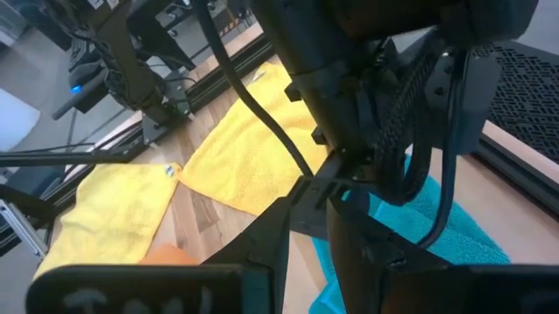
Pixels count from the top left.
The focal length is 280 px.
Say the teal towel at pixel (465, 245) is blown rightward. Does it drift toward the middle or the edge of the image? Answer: the edge
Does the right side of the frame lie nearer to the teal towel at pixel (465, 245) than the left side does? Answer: yes
